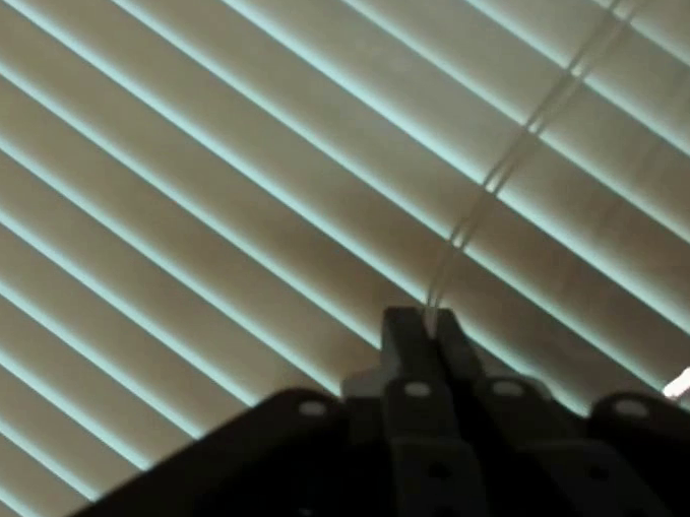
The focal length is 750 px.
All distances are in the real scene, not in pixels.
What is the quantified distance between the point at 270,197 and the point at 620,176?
0.100 metres

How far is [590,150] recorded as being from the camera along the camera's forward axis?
21.9 centimetres

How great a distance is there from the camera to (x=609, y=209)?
0.221m

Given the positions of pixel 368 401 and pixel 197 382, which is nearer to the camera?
pixel 368 401

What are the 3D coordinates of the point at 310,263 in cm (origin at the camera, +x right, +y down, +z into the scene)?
(-1.1, 0.2, 22.6)

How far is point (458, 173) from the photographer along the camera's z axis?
0.222 m

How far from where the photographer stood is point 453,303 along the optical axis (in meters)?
0.225

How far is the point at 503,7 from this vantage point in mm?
217

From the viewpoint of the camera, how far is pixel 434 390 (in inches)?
5.04

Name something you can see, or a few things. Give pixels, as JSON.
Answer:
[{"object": "window blinds", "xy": [29, 213]}]

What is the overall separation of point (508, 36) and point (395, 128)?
40 mm

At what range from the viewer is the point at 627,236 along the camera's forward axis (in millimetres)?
221

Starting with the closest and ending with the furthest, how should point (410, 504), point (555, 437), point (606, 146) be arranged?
point (410, 504) → point (555, 437) → point (606, 146)

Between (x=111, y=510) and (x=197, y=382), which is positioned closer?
(x=111, y=510)

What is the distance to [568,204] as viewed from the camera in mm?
221

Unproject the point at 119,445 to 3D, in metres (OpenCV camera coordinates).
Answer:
(-0.073, 0.061, 0.234)

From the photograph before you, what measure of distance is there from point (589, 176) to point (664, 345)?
0.176 feet

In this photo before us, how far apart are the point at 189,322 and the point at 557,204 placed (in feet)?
0.378
